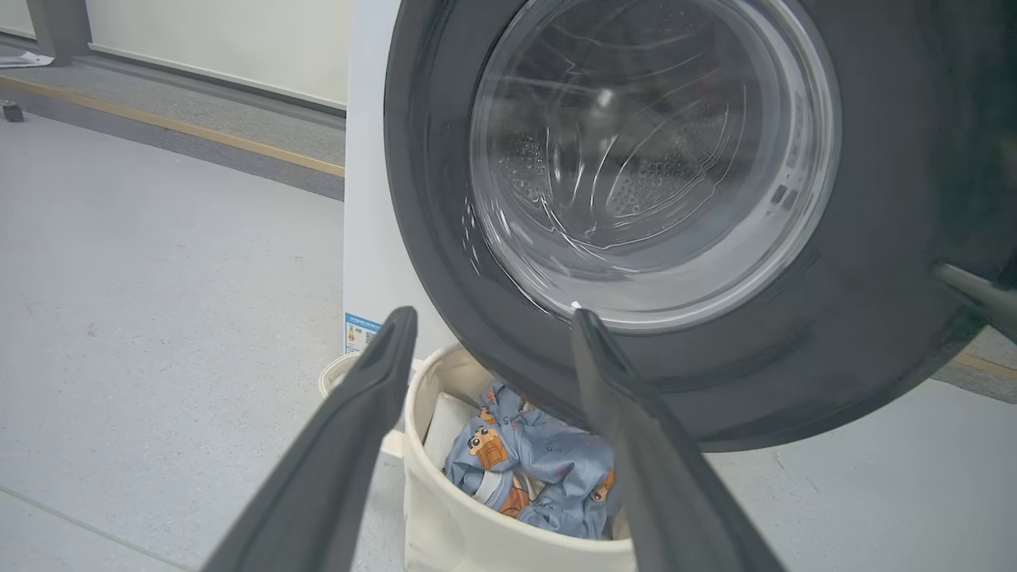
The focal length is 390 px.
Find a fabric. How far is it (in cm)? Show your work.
Position in the image: (513, 443)
Opposite edges: (464, 427), (615, 511)
Span in the image = √((615 - 464)² + (511 - 427)²) = 173 px
Real span ≈ 19.3 cm
Distance from the camera = focal length × real span / span in the image = 390 × 19.3 / 173 = 43.5 cm
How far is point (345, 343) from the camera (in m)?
0.650
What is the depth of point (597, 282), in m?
0.504
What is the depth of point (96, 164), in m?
1.121
